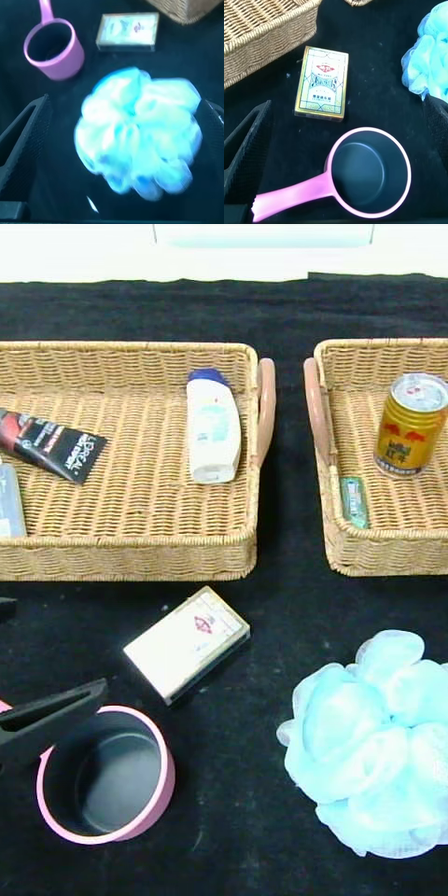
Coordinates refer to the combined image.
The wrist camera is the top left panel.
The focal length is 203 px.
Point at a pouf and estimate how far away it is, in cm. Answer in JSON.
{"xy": [138, 134], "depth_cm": 18.3}
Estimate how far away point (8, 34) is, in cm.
42.7
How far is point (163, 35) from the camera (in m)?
0.328
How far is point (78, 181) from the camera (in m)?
0.285
